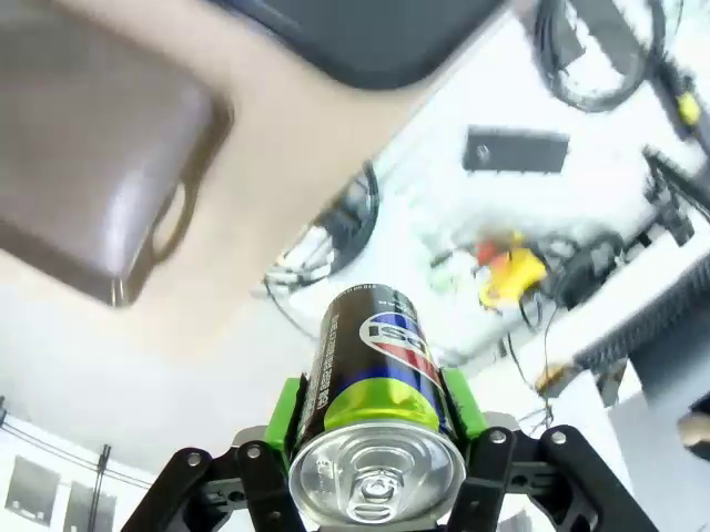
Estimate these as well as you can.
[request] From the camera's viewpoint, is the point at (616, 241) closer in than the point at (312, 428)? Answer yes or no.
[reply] No
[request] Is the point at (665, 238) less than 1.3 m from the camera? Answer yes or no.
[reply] Yes
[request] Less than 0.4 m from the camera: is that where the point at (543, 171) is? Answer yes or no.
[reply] No
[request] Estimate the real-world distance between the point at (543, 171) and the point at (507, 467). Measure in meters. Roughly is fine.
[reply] About 0.52 m
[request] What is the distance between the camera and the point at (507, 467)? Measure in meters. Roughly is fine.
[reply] About 0.08 m
